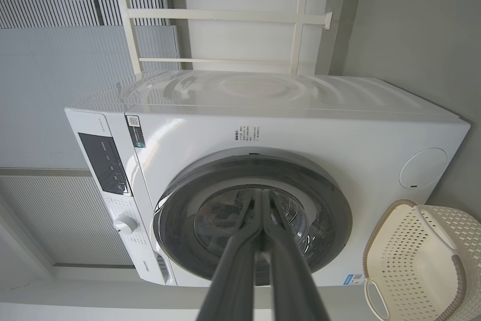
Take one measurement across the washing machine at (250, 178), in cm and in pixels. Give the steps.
Physical size ~ 77.4 cm
Endpoints: (94, 178), (439, 178)
Size in pixels = 439 - 94 = 345 px
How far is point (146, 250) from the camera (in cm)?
59.3
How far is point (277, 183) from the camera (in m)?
0.43
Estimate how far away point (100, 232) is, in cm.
164.9
